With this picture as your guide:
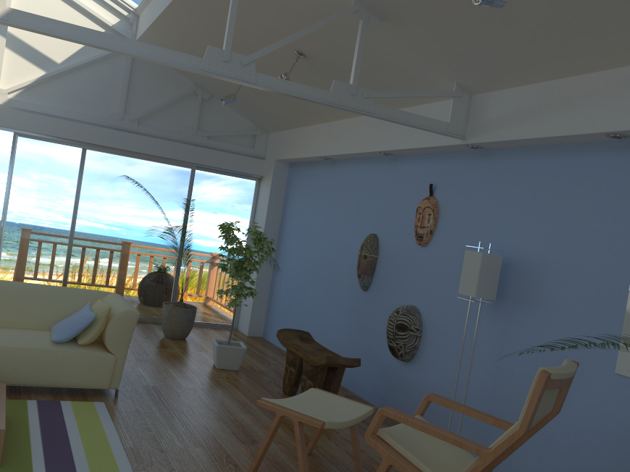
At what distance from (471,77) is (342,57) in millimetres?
1150

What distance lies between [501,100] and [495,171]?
510mm

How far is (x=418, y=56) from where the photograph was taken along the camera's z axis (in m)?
4.51

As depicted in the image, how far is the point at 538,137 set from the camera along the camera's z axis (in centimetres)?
402

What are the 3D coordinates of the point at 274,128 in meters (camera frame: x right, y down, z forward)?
(-0.50, -1.32, 7.88)

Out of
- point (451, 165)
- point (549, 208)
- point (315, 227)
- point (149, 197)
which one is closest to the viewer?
point (549, 208)

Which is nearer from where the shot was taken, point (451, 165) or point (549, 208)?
point (549, 208)

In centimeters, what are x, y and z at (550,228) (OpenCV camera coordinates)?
(148, -5, 409)

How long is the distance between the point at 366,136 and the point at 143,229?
314 cm

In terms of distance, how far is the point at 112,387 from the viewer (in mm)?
4567

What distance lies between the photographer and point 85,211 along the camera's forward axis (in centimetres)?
732

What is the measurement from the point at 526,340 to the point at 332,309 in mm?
2628

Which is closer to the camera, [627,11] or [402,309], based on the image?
[627,11]

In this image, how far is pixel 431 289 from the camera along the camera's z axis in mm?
5076

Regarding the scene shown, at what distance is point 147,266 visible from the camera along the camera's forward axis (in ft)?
25.2

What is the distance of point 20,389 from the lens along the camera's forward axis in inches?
173

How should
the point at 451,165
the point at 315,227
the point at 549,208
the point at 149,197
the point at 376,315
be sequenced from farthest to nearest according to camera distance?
1. the point at 149,197
2. the point at 315,227
3. the point at 376,315
4. the point at 451,165
5. the point at 549,208

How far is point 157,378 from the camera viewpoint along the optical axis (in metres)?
5.29

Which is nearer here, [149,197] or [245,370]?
[245,370]

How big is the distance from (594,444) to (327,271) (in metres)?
3.49

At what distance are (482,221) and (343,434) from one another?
183cm

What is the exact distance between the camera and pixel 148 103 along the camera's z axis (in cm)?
757

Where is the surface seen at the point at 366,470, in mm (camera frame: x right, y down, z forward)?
(321, 1455, 3972)
